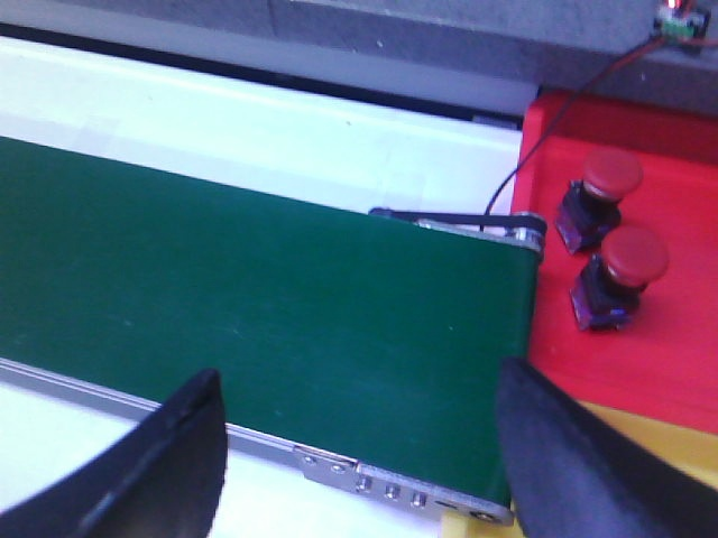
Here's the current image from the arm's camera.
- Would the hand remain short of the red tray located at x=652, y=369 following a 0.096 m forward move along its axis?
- Yes.
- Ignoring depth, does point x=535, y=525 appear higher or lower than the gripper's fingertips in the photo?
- In the photo, point x=535, y=525 appears lower than the gripper's fingertips.
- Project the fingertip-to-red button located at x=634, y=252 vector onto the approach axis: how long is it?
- Looks like 0.216 m.
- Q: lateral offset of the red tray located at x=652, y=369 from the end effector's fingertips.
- 0.194 m to the right, roughly.
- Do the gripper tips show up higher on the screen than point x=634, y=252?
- No.
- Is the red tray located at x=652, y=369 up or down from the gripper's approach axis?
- It's down.
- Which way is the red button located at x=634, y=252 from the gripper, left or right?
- For the red button located at x=634, y=252, it's right.
